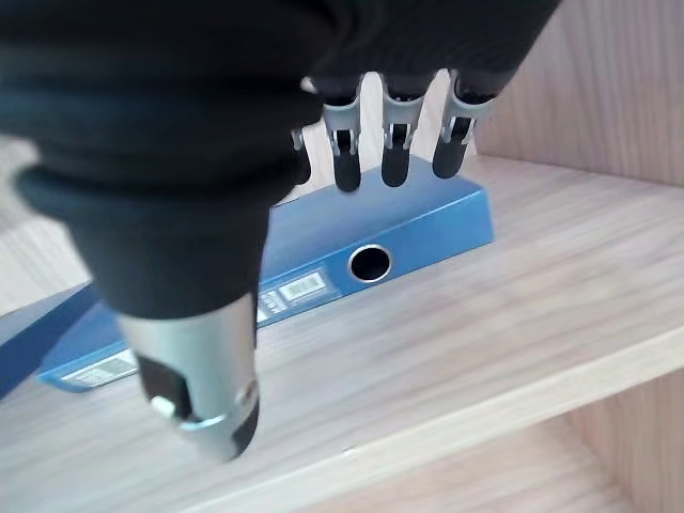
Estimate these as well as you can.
Please report the distance between the lens and pixel [81, 127]. Use centimetres. Leave out the unit.
=> 4.5
How far back from the lens is pixel [470, 276] in centimetres? Leave out the unit.
=> 19.9
whats closer to the camera pixel [447, 350] or pixel [227, 455]
=> pixel [227, 455]
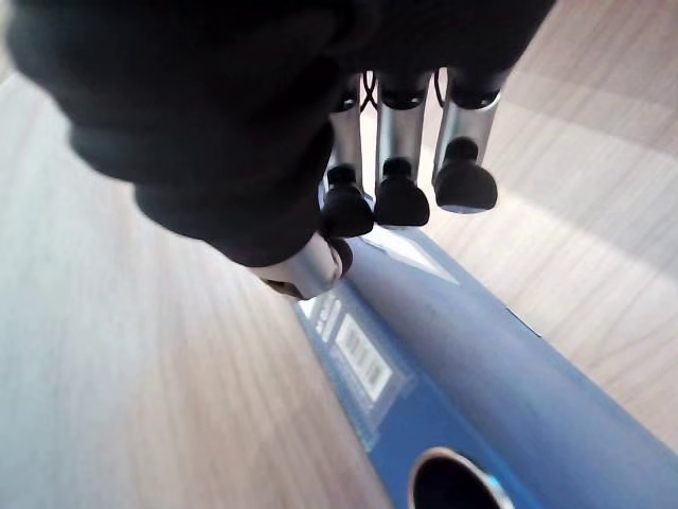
Please report the distance between the lens and pixel [449, 141]. Use centimetres. Leave out the unit.
=> 13.2
How far back from the lens is pixel [657, 456] in centimetres? Leave out the unit.
=> 17.1
whats closer to the camera pixel [335, 389] or pixel [427, 353]
=> pixel [427, 353]
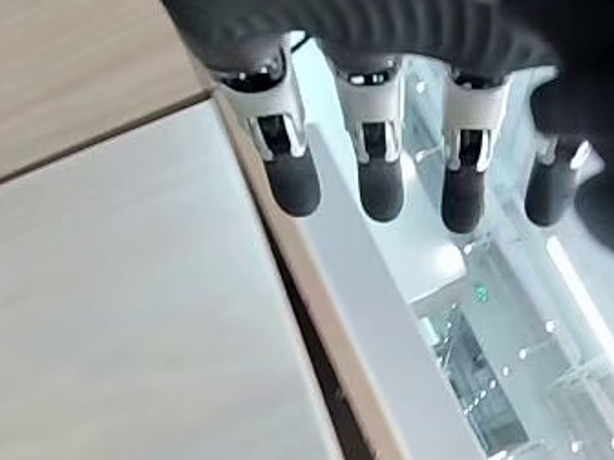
Please report the distance between the lens and pixel [516, 19]. Use centimetres. Leave out the unit.
=> 6.9
How far back from the lens is pixel [492, 48] in centimetres? Leave out the unit.
=> 8.9
whats closer to the camera pixel [262, 53] or pixel [309, 10]
=> pixel [309, 10]
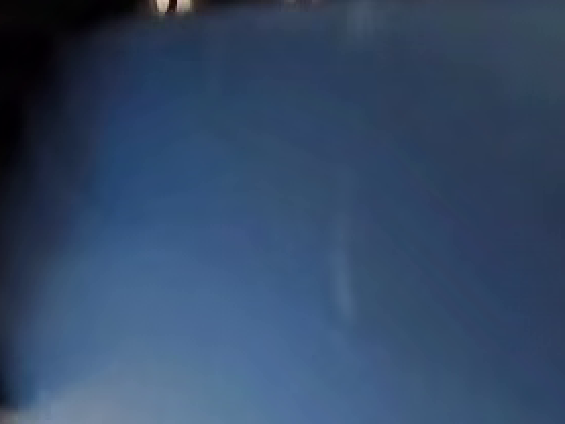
Please report the distance between the lens and pixel [219, 394]. Use centimetres. Leave out the unit.
=> 6.1
How far back from the lens is pixel [103, 162] in centimetres? Leave out the unit.
=> 6.8
whats closer to the camera pixel [523, 35] or pixel [96, 21]
=> pixel [523, 35]
